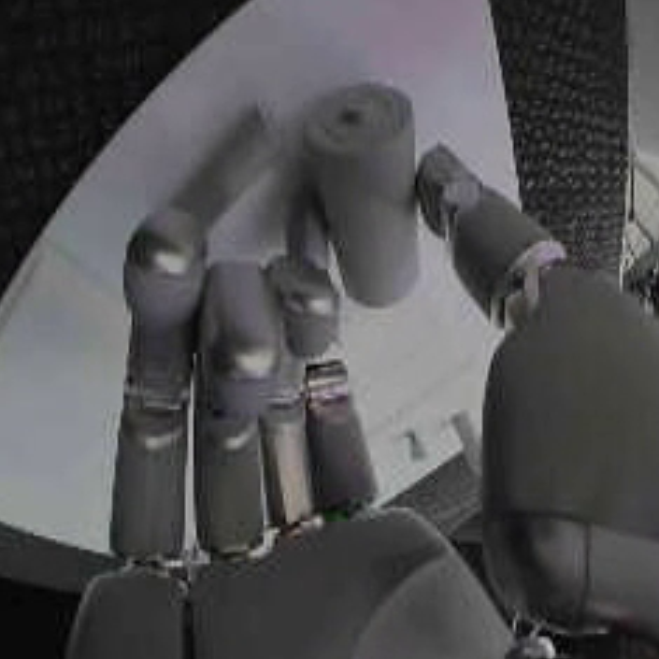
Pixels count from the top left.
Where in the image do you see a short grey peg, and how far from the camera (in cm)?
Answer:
(x=368, y=186), 12 centimetres
